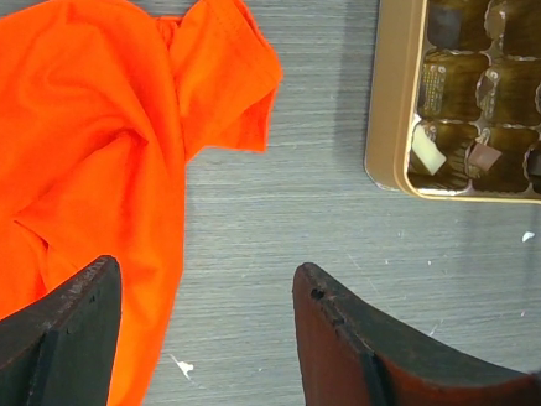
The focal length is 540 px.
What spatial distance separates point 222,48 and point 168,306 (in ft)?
0.547

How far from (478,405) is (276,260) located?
1.114 feet

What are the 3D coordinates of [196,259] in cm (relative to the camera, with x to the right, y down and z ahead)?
(-5.3, 3.9, 37.1)

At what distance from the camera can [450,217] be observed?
415 mm

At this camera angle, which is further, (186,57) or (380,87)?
(380,87)

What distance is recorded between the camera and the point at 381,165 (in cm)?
36.5

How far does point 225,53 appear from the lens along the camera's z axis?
332 mm

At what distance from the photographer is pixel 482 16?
0.347 m

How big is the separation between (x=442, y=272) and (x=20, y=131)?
31.8cm

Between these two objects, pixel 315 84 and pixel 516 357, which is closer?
pixel 315 84

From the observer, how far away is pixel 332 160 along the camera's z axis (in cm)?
38.5

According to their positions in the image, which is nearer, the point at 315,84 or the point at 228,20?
the point at 228,20

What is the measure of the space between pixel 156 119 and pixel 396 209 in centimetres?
18.8

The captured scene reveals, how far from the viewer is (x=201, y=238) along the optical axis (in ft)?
1.214

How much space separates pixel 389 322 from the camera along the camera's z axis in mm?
100

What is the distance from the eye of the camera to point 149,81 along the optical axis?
0.323 m

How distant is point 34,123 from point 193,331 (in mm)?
179

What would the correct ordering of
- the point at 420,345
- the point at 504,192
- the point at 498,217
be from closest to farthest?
1. the point at 420,345
2. the point at 504,192
3. the point at 498,217

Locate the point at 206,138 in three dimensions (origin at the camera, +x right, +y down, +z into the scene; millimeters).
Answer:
(-42, -42, 342)

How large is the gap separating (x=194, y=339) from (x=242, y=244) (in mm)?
77

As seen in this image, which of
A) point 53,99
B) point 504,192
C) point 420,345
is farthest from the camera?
point 504,192

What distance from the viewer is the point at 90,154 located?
0.323m

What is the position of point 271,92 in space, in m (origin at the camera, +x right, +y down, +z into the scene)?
(0.000, -0.073, 0.357)
